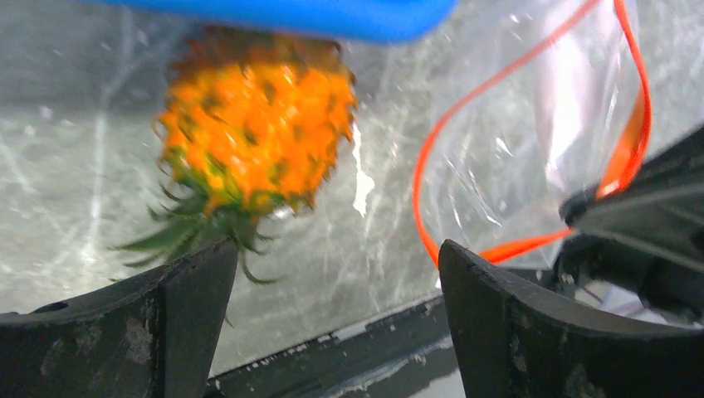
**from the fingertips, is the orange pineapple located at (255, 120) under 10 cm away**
yes

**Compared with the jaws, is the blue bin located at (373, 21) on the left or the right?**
right

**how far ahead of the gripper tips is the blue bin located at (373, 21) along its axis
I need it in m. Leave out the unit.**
0.062

